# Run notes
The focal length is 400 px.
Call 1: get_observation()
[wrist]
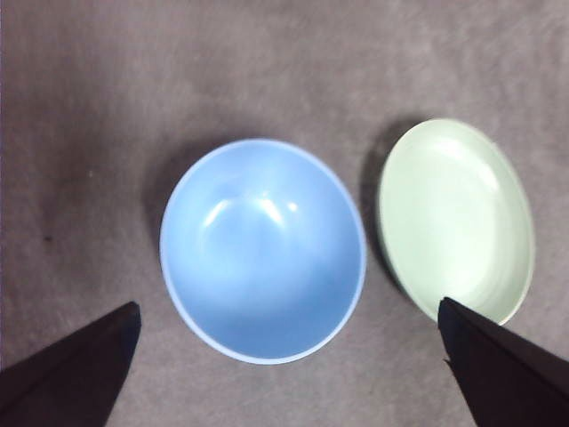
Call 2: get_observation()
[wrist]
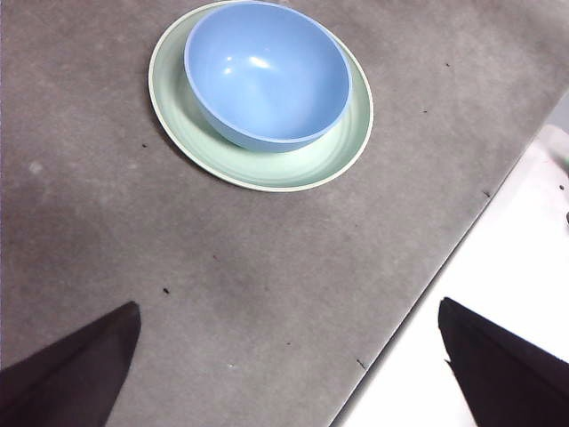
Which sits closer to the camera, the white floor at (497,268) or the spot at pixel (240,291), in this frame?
Comparing the white floor at (497,268) and the spot at pixel (240,291), the smaller distance from the camera belongs to the spot at pixel (240,291).
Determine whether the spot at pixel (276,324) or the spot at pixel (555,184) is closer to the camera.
Of the spot at pixel (276,324) and the spot at pixel (555,184), the one in front from the camera's view is the spot at pixel (276,324).
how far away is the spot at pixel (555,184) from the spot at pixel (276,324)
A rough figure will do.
The 3D distance between the spot at pixel (276,324) and the spot at pixel (555,184) comes to 0.34 meters.
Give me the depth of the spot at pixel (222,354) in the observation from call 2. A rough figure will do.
The spot at pixel (222,354) in the observation from call 2 lies at roughly 0.29 meters from the camera.
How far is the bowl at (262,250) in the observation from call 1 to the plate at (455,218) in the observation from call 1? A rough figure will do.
The 3D distance between the bowl at (262,250) in the observation from call 1 and the plate at (455,218) in the observation from call 1 comes to 0.21 meters.
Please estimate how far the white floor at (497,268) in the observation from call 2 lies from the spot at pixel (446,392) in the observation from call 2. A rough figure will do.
In the real scene, the white floor at (497,268) in the observation from call 2 and the spot at pixel (446,392) in the observation from call 2 are separated by 0.13 meters, point to point.
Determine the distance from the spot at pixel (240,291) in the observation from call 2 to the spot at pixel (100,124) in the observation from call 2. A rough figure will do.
The Euclidean distance from the spot at pixel (240,291) in the observation from call 2 to the spot at pixel (100,124) in the observation from call 2 measures 0.18 meters.
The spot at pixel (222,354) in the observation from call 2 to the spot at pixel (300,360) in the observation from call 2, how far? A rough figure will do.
Measured point to point, the spot at pixel (222,354) in the observation from call 2 and the spot at pixel (300,360) in the observation from call 2 are 0.06 meters apart.
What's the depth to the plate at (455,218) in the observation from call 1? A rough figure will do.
The depth of the plate at (455,218) in the observation from call 1 is 0.40 meters.
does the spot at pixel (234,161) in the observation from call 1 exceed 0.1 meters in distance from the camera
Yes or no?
yes
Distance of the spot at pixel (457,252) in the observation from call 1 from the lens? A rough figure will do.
The image puts the spot at pixel (457,252) in the observation from call 1 at a depth of 0.39 meters.
